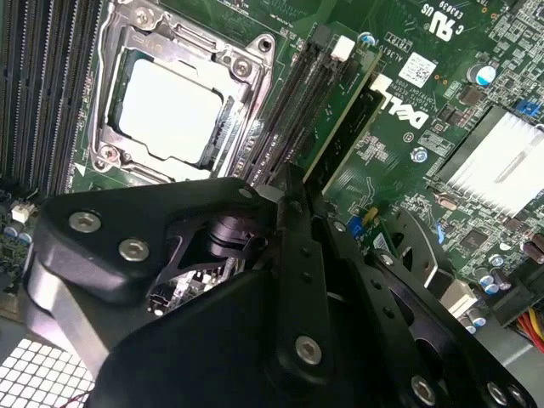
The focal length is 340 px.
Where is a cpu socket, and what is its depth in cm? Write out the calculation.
Location: (180, 93)
Edges: (95, 80), (257, 114)
Size in the image = sqrt((257 - 95)^2 + (114 - 80)^2) = 166 px
Real size: about 7.9 cm
Depth = focal length * real size / size in the image = 340 * 7.9 / 166 = 16.2 cm
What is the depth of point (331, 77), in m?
0.15
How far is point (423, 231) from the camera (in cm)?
14.1
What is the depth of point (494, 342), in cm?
21.6
